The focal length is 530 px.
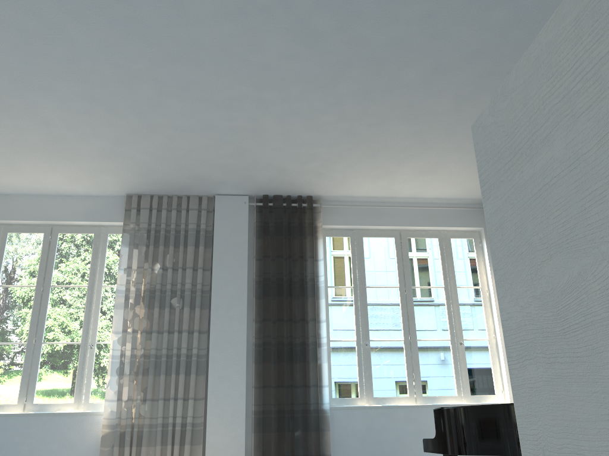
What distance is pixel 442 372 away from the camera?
18.8 feet

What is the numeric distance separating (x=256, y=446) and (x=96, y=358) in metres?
1.87

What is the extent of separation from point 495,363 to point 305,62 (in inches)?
155

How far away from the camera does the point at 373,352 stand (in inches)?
226

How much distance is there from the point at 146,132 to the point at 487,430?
3619 millimetres

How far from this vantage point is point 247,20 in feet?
11.4

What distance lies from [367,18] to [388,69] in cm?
57

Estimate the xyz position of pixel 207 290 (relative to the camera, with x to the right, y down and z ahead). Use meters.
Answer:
(-1.03, 0.60, 5.65)

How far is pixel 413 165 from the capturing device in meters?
5.44

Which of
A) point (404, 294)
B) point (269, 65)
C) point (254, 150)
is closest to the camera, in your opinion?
point (269, 65)

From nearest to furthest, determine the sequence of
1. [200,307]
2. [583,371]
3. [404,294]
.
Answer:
[583,371] → [200,307] → [404,294]

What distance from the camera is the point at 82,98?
166 inches

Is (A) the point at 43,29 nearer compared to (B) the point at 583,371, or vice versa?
(B) the point at 583,371

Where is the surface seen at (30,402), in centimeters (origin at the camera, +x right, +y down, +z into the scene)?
(-271, 167, 521)

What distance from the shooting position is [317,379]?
536cm

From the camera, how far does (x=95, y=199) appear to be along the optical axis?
19.4 ft

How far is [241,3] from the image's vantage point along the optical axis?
3328 millimetres

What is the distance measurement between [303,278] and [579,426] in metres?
5.33

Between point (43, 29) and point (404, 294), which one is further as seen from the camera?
point (404, 294)

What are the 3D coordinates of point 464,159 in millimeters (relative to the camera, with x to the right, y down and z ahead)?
(1615, -762, 5334)

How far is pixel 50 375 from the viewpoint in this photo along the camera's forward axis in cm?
533

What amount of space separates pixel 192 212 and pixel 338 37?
9.62 ft
